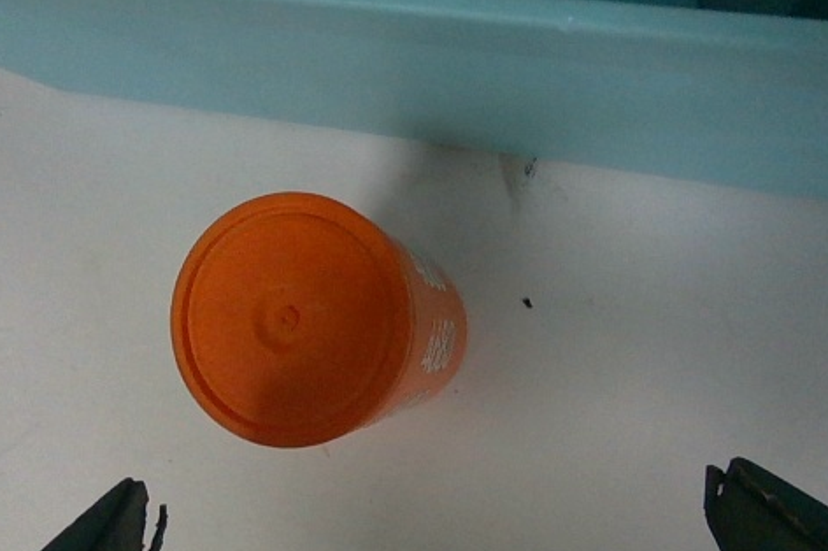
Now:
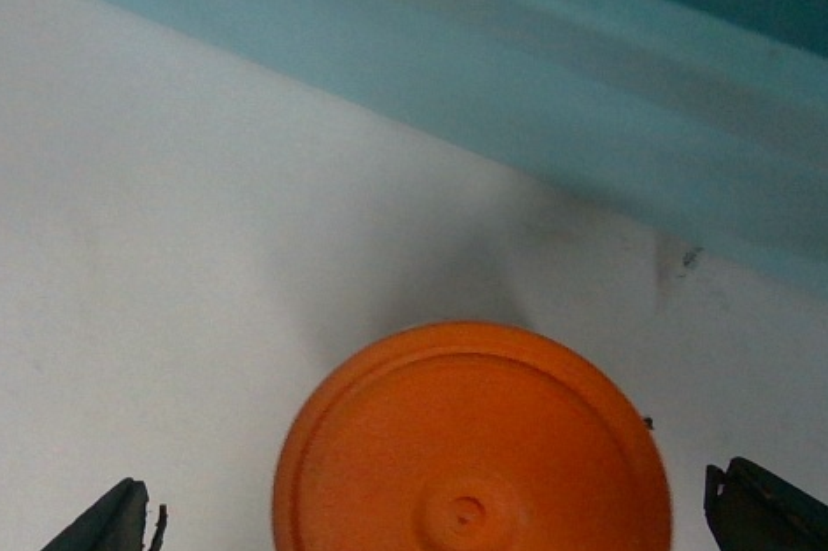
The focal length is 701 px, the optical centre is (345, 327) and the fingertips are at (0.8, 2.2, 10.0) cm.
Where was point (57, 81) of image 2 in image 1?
[56, 157]
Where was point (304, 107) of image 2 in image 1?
[230, 131]
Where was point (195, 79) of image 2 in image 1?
[152, 131]
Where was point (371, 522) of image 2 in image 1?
[231, 335]
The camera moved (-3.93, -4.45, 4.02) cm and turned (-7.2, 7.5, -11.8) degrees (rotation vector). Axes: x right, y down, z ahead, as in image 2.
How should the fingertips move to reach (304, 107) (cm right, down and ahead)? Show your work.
In image 1: (230, 131)
Lens distortion: small
With the camera's turn undone = (230, 131) rotated by (7.2, -7.5, 11.8) degrees = (182, -6)
Disparity in x = 182 - 304 = -122 px
Pixels from centre = 182 - 345 = -163 px
Depth = (focal length * move right - pixels from centre * move ahead) / disparity = (701 * (-3.93) - (-163) * 4.02) / (-122) = (-2754.93 - (-655.26)) / (-122) = -2099.67 / (-122) = 17.2 cm
Right of the camera = (x - centre x) * depth / focal length = (304 - 345) * 17.2 / 701 = -1.0 cm
Down from the camera = (y - centre y) * depth / focal length = (107 - 327) * 17.2 / 701 = -5.4 cm
Offset = (right, down, depth) - fingertips = (-1.0, -5.4, 17.2) - (0.8, 2.2, 10.0) = (-1.8, -7.6, 7.2) cm
Would the fingertips close on that exact spot? no
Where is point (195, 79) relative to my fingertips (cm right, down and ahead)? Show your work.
In image 1: (152, 131)
Lens distortion: small
With the camera's turn undone = (152, 131) rotated by (7.2, -7.5, 11.8) degrees = (96, -28)
Disparity in y = -28 - 79 = -107 px
Pixels from centre = -28 - 327 = -355 px
Depth = (focal length * move down - pixels from centre * move ahead) / disparity = (701 * (-4.45) - (-355) * 4.02) / (-107) = (-3119.45 - (-1427.1)) / (-107) = -1692.35 / (-107) = 15.8 cm
Right of the camera = (x - centre x) * depth / focal length = (195 - 345) * 15.8 / 701 = -3.4 cm
Down from the camera = (y - centre y) * depth / focal length = (79 - 327) * 15.8 / 701 = -5.6 cm
Offset = (right, down, depth) - fingertips = (-3.4, -5.6, 15.8) - (0.8, 2.2, 10.0) = (-4.2, -7.8, 5.8) cm
Would the fingertips close on that exact spot? no
